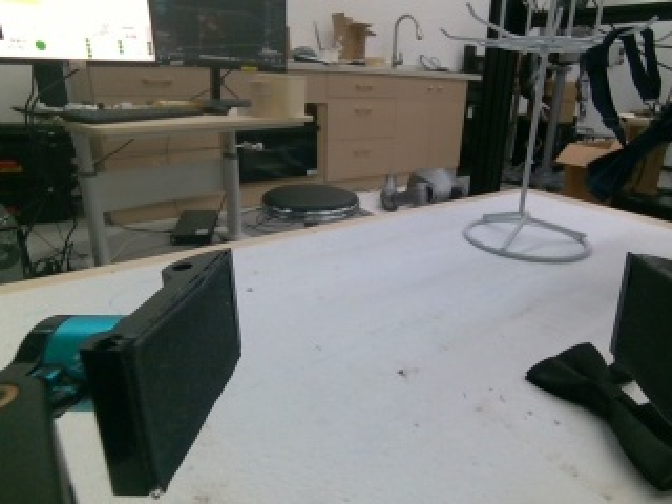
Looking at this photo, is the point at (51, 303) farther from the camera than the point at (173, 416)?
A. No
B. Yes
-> B. Yes
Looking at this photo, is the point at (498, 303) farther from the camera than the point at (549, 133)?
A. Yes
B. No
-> B. No
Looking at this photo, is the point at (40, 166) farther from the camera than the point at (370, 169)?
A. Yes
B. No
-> B. No
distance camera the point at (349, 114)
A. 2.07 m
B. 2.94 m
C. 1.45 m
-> B. 2.94 m
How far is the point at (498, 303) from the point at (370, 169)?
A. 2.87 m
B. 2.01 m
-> A. 2.87 m
